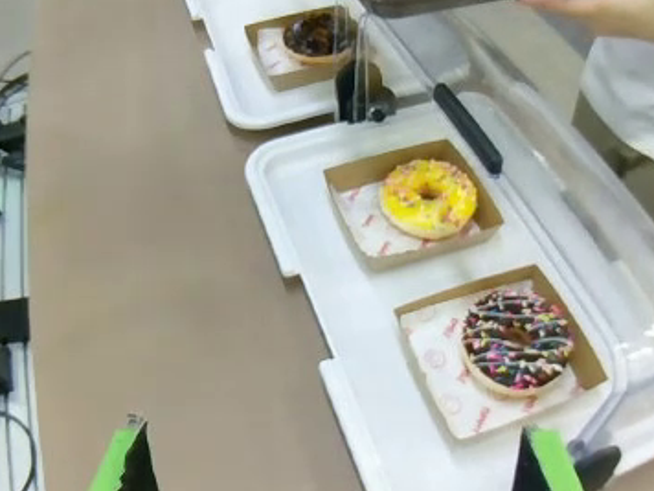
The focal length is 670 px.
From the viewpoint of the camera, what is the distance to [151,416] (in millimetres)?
547

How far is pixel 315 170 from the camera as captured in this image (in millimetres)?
706

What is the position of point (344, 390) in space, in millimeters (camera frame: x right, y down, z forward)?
(14, 116, 527)

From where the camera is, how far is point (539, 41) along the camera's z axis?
2.406m

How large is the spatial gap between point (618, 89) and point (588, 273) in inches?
21.99

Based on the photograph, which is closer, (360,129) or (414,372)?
(414,372)

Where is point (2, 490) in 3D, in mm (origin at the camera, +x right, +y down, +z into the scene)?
(-360, 272, 648)

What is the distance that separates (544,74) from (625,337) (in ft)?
6.869

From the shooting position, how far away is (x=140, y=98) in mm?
831

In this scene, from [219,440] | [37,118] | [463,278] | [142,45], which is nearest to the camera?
[219,440]

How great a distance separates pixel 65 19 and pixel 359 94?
1.916 ft

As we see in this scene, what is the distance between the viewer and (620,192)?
462mm

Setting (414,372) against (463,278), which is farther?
(463,278)

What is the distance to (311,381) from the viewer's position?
1.839ft

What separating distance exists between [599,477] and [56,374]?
475mm

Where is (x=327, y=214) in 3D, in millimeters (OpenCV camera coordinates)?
(1, -31, 670)

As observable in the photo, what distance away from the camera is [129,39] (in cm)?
92.8

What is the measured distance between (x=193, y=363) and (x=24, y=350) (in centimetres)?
30.9

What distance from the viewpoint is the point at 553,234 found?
41.1 centimetres

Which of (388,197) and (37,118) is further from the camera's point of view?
(37,118)

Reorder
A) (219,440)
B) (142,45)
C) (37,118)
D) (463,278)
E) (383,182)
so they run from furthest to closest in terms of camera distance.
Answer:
(142,45), (37,118), (383,182), (463,278), (219,440)

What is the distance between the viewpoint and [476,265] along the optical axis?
61.7 centimetres

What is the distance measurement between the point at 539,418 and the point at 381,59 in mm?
488
